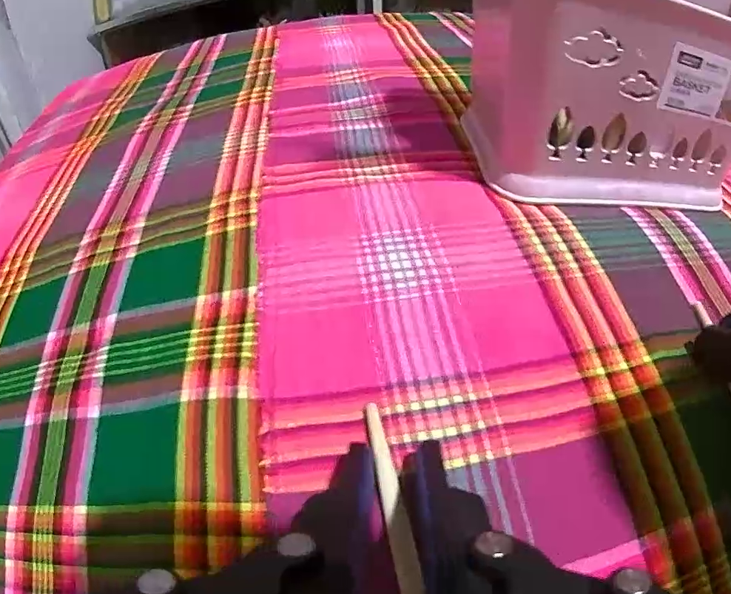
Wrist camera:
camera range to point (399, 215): 194 millimeters.
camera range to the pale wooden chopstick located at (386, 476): 117 millimeters.
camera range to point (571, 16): 135 millimeters.
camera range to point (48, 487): 119 millimeters.
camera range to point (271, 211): 202 millimeters.
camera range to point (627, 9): 128 millimeters.
